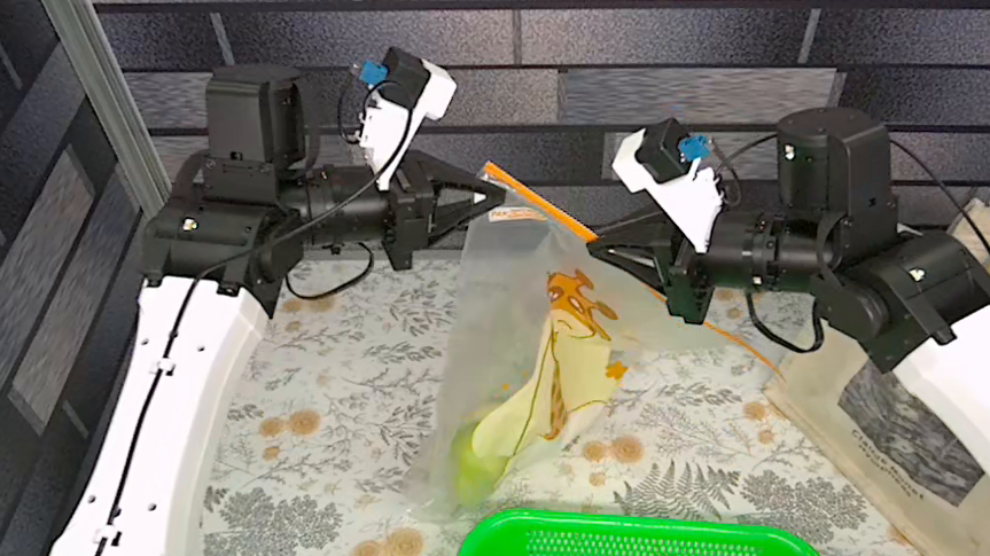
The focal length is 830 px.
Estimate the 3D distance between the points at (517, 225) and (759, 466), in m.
0.500
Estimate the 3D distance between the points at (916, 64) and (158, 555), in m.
1.008
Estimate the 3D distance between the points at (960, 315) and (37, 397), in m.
0.910
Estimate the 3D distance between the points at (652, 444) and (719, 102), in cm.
45.0
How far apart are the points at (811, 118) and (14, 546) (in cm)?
88.6
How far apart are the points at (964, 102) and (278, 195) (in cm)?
91.7
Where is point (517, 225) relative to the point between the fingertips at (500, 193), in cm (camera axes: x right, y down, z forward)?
1.3, 2.4, 1.5
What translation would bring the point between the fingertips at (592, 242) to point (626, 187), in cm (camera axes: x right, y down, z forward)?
1.8, -2.8, -9.6
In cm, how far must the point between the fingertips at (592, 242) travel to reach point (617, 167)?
11.0
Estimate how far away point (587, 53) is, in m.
1.025
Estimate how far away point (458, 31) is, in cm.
100.5
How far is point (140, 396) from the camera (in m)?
0.473
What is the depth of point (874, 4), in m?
0.981
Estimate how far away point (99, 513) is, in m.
0.448
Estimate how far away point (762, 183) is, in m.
1.185
